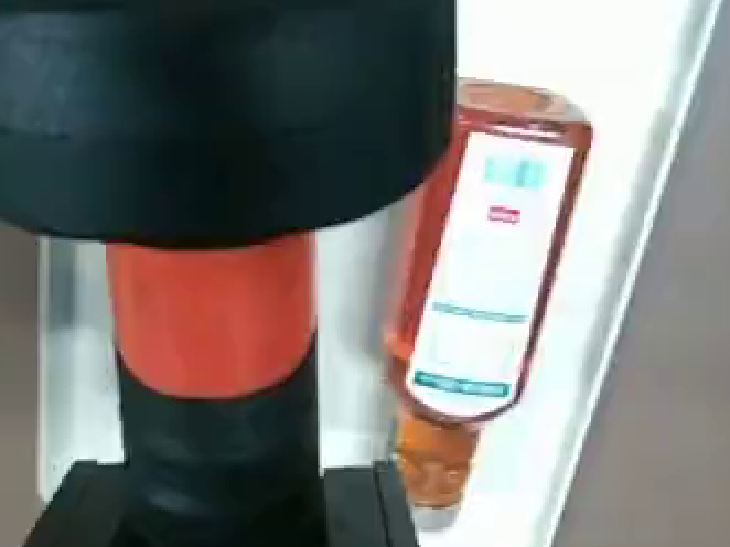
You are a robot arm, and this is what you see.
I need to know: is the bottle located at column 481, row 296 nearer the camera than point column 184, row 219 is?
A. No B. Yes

A.

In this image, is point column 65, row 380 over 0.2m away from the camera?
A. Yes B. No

A.

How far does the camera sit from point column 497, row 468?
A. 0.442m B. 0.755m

A.

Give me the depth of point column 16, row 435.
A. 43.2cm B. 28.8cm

A.

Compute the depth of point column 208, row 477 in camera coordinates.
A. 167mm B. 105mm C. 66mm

B.

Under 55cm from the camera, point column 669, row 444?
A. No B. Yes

B.

